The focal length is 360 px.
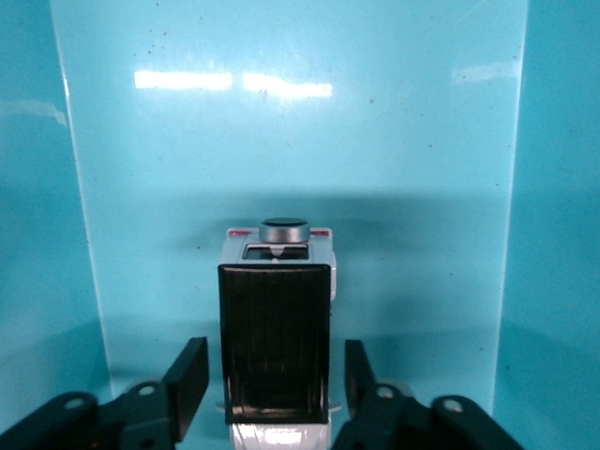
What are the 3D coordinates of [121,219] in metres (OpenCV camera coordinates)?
(-0.091, -0.003, 0.182)

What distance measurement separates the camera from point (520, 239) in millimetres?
178

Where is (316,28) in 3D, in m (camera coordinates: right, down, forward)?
(0.006, -0.092, 0.167)

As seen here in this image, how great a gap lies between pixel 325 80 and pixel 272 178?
0.175 feet

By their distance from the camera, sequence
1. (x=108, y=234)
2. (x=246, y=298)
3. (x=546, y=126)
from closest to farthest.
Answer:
(x=246, y=298)
(x=546, y=126)
(x=108, y=234)

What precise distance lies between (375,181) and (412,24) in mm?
74

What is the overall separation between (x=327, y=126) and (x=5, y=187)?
0.14m

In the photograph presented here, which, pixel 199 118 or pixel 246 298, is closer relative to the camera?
pixel 246 298

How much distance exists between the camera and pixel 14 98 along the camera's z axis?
0.14 metres

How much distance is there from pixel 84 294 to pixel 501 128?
22.3cm

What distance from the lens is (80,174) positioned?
17.7 centimetres

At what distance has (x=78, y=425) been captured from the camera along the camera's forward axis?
9.9cm

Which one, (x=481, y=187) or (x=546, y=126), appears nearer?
(x=546, y=126)

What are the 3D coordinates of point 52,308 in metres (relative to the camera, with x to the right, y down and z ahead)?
(-0.110, 0.036, 0.158)

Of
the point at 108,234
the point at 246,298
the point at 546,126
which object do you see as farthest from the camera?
the point at 108,234

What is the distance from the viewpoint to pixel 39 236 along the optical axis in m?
0.15

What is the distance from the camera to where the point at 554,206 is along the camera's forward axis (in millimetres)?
156

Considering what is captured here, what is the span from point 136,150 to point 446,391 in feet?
0.69

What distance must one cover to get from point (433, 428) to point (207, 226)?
131mm

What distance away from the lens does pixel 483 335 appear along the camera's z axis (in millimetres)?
200

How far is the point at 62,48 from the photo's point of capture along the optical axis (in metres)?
0.17

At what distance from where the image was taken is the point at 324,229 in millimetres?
178
